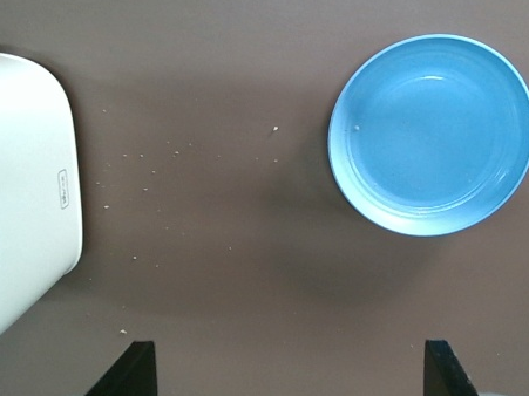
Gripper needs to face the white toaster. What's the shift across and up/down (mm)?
Move 228 mm left and 46 mm up to align with the white toaster.

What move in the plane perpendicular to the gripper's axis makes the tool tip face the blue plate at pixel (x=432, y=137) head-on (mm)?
120 mm right and 77 mm up to line up with the blue plate.

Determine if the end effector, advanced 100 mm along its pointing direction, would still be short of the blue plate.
yes

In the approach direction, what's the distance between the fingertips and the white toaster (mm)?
185 mm in the pointing direction.

